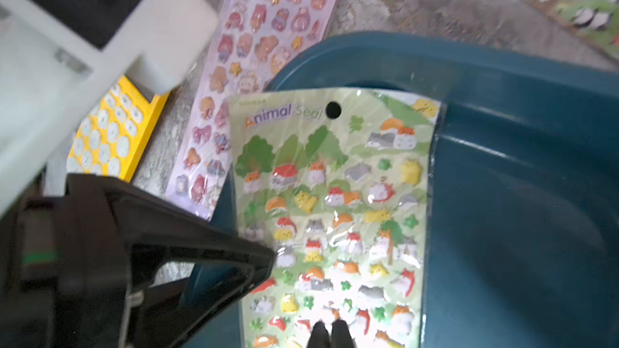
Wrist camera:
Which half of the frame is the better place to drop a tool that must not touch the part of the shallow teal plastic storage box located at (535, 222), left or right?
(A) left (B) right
A
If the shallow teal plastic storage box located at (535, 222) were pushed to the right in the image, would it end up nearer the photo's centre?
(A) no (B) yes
A
